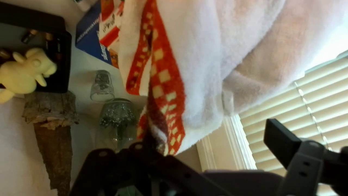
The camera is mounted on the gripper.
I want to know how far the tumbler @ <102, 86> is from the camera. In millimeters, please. 437 mm
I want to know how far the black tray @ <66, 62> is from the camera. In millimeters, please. 351 mm
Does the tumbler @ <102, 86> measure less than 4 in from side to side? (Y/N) Y
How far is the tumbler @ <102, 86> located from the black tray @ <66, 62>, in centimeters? 9.8 cm
